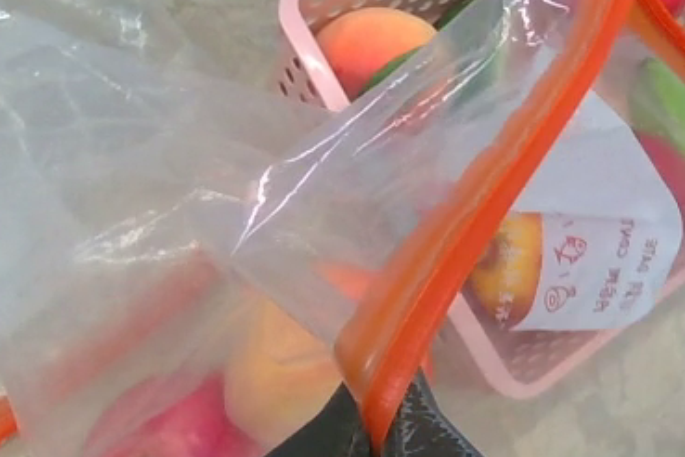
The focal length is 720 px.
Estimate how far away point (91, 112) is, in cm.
33.7
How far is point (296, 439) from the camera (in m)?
0.10
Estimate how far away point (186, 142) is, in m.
0.34
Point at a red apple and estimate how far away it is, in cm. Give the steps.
Pixel: (177, 452)
Edge pixels: (91, 432), (244, 432)
Apparent span = 244 - 91 = 153 px
Physical span ≈ 6.2 cm
Depth = focal length × physical span / apparent span = 720 × 6.2 / 153 = 29.2 cm
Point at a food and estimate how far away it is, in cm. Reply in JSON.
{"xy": [362, 39], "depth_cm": 33.4}
